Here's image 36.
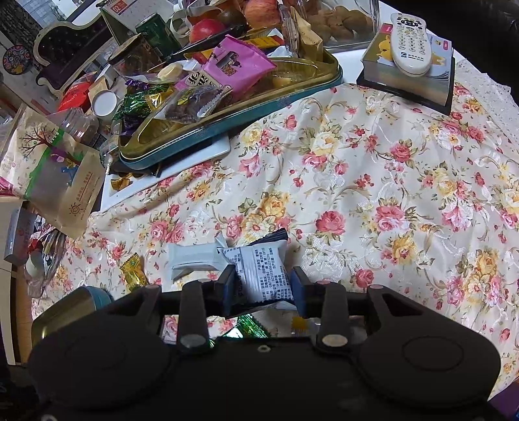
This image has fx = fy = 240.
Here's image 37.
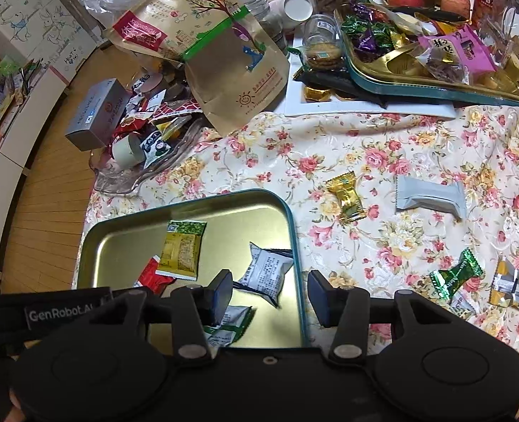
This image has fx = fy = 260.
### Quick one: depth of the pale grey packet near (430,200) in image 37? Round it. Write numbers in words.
twenty-three centimetres

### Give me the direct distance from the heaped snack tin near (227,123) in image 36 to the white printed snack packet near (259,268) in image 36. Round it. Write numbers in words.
eighteen centimetres

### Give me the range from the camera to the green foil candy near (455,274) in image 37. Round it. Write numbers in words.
twenty centimetres

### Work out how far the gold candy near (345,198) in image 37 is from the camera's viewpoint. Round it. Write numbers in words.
twenty-six centimetres

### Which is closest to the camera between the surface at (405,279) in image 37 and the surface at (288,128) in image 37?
the surface at (405,279) in image 37

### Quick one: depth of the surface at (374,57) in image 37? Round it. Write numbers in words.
twenty-six centimetres

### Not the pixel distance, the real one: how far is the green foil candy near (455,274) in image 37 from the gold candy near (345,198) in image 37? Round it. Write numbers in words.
fourteen centimetres

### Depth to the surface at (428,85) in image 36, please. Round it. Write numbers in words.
twenty centimetres

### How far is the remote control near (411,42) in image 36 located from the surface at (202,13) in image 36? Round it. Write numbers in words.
forty-eight centimetres

